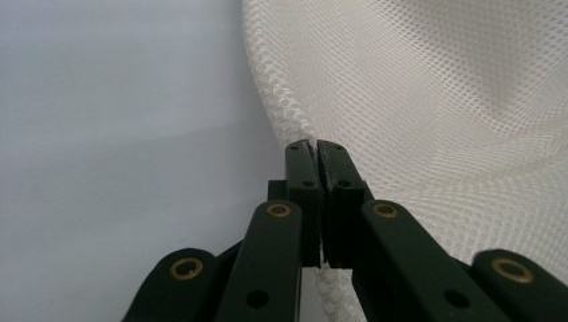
Q1. Measure the straight-line distance from the spot at pixel 145,181 to the spot at pixel 202,82.
(A) 20.6 centimeters
(B) 6.6 centimeters
(C) 9.6 centimeters
(D) 14.1 centimeters
A1. (B) 6.6 centimeters

Q2. is the camera less than 23 centimeters away from the spot at pixel 145,181
(A) No
(B) Yes
A2. (B) Yes

Q3. the spot at pixel 202,82 vs the spot at pixel 405,222, which is further away
(A) the spot at pixel 202,82
(B) the spot at pixel 405,222
A3. (A) the spot at pixel 202,82

Q4. the depth at the spot at pixel 86,248?
(A) 12.5 centimeters
(B) 35.4 centimeters
(C) 21.1 centimeters
(D) 7.5 centimeters
A4. (A) 12.5 centimeters

Q5. the depth at the spot at pixel 215,35?
(A) 18.2 centimeters
(B) 68.9 centimeters
(C) 35.4 centimeters
A5. (A) 18.2 centimeters

